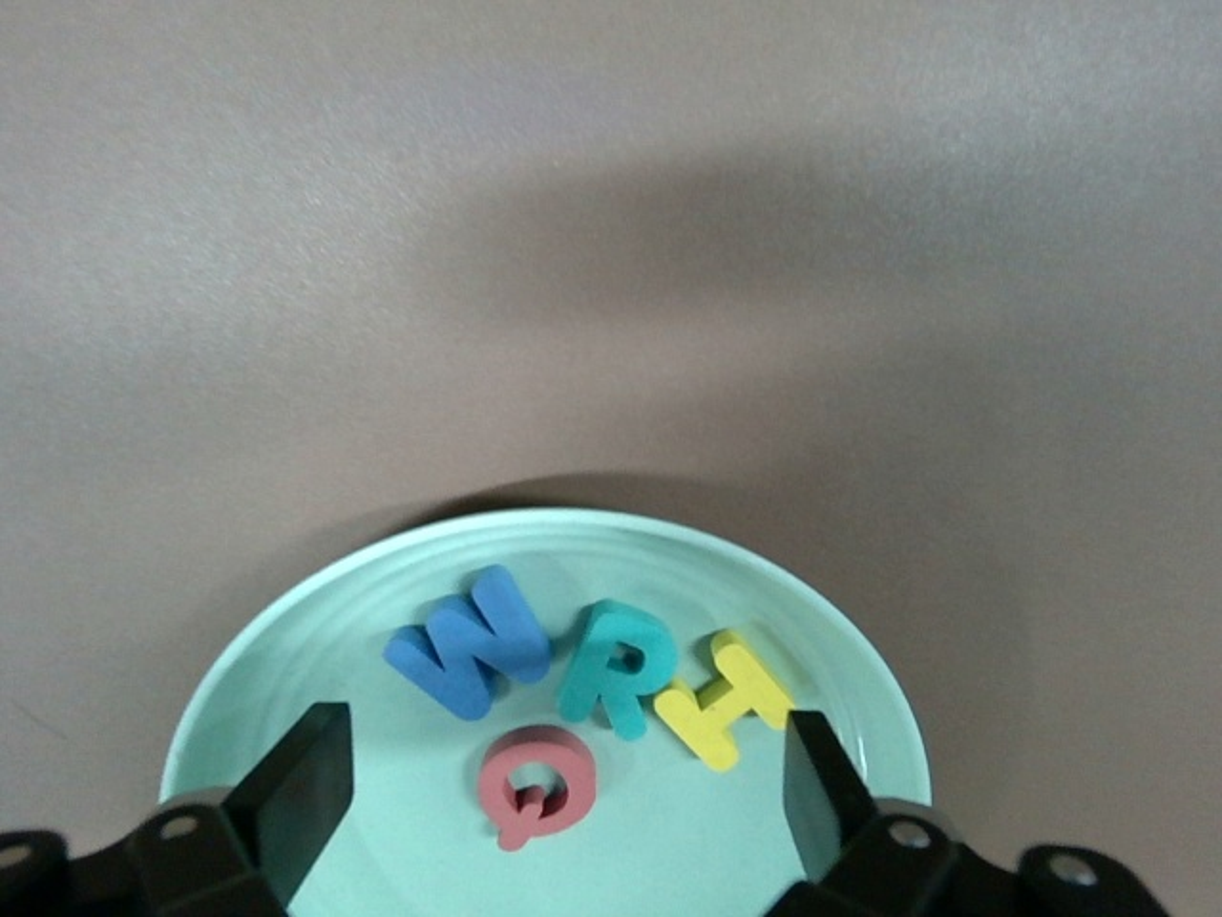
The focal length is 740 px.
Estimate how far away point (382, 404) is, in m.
0.182
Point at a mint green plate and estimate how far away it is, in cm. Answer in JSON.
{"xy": [680, 839], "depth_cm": 22.1}
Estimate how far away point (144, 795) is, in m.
0.211
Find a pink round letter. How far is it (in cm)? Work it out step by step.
Position in the image: (527, 812)
Edges: (482, 803), (592, 758)
Span in pixels = √((592 - 482)² + (803 - 758)²) = 119 px
Physical span ≈ 3.4 cm
Distance = focal length × physical span / span in pixels = 740 × 3.4 / 119 = 21.1 cm
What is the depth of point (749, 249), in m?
0.176
